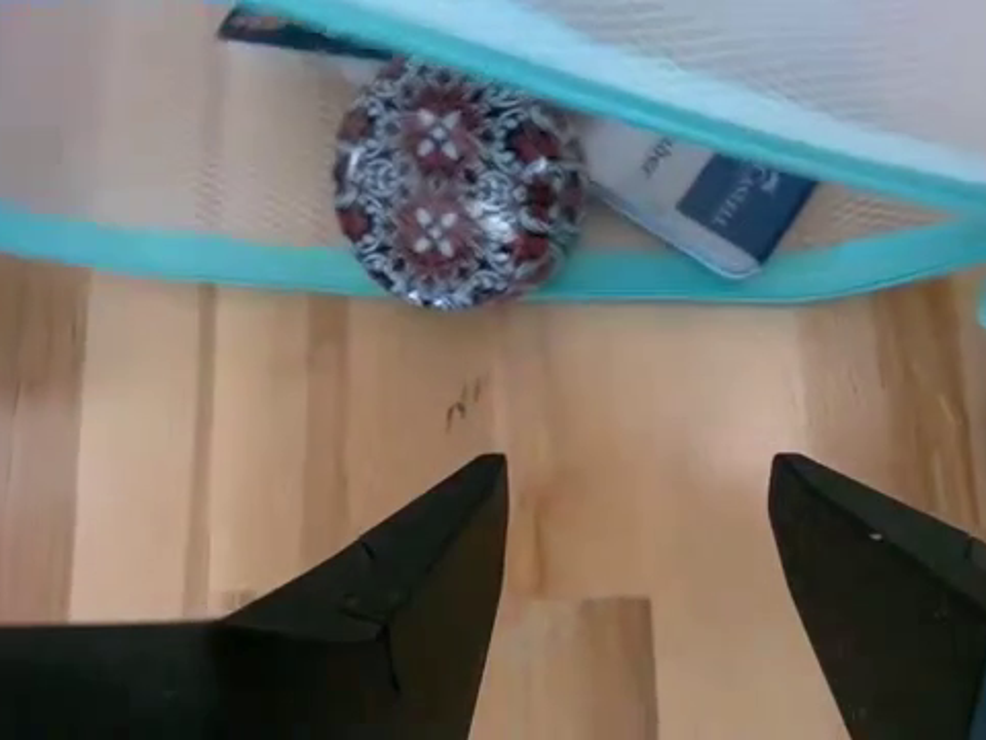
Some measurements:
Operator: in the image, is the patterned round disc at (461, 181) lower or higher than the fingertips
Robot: The patterned round disc at (461, 181) is higher in the image.
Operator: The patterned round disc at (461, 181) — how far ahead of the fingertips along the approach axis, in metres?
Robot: About 0.074m, forward only.
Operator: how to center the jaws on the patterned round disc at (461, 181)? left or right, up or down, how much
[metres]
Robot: 0.041m to the left and 0.042m up, then it's aligned.
